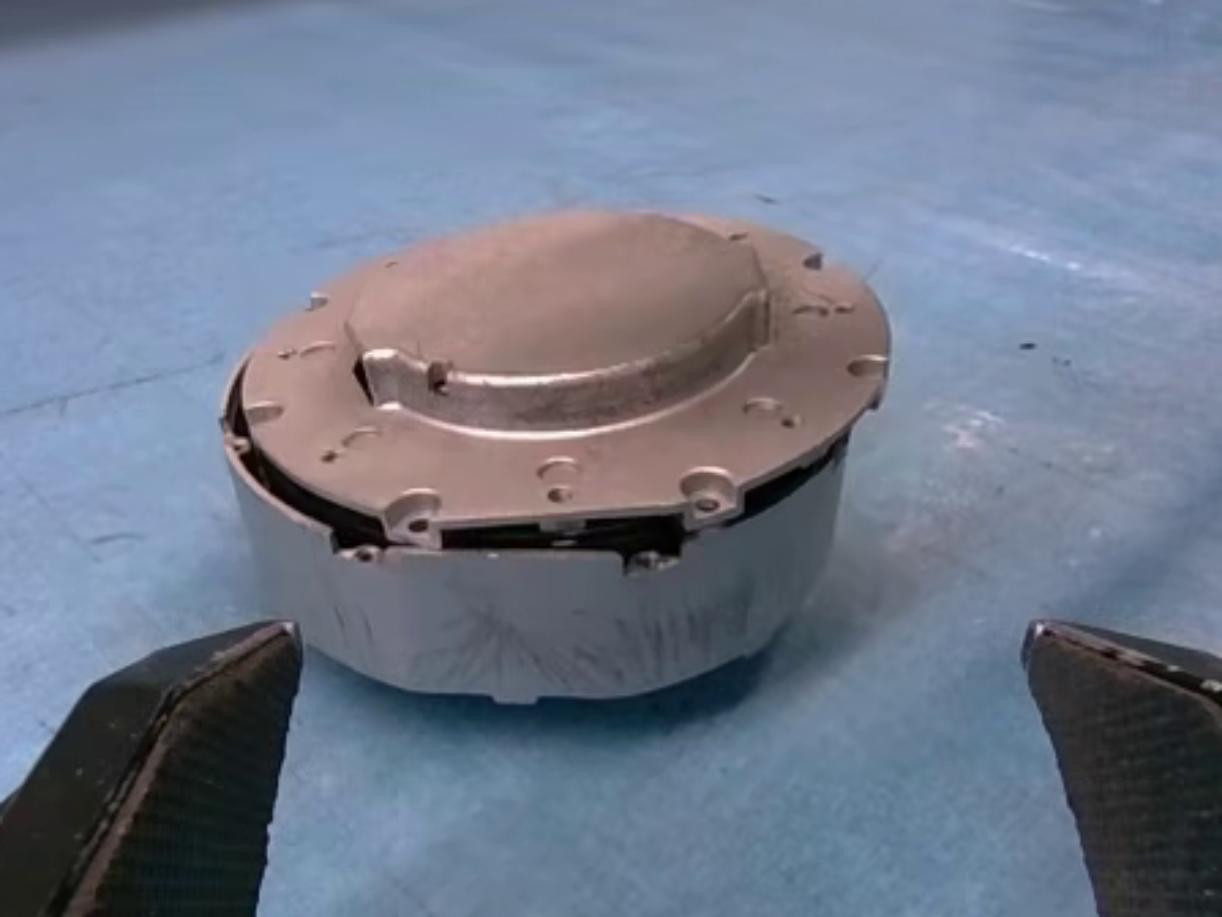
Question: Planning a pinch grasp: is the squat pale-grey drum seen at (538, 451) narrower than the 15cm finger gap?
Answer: yes

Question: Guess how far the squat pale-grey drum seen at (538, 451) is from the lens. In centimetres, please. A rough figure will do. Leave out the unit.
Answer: 14

